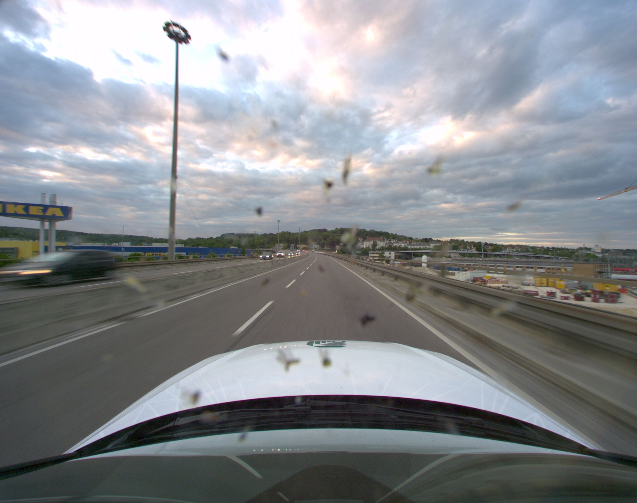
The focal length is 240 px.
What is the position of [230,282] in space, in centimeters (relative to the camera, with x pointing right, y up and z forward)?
(-472, -165, 1216)

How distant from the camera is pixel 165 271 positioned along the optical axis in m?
18.2

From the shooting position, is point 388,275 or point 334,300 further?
point 388,275

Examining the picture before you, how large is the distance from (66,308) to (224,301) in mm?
3421

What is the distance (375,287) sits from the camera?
9.95m

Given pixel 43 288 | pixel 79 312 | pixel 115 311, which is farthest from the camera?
pixel 43 288

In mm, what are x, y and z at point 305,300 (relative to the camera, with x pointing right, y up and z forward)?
(-568, -1575, 7582)

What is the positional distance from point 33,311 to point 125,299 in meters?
2.13

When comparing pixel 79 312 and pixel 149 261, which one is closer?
pixel 79 312

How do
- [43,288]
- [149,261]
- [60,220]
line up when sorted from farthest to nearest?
[60,220] > [149,261] > [43,288]

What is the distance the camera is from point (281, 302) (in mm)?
7192

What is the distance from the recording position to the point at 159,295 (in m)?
8.04

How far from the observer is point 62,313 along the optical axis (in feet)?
17.1

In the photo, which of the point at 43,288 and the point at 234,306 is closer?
the point at 234,306

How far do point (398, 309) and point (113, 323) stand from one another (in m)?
6.76

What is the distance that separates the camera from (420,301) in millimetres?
6328

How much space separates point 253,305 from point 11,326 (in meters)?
4.52

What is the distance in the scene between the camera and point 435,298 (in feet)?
21.8

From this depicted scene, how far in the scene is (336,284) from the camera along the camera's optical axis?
1101 centimetres

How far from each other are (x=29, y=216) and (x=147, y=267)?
63598 mm

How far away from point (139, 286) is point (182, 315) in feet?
9.03

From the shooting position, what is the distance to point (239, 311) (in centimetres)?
627

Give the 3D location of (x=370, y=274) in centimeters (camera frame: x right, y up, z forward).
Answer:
(282, -140, 1401)
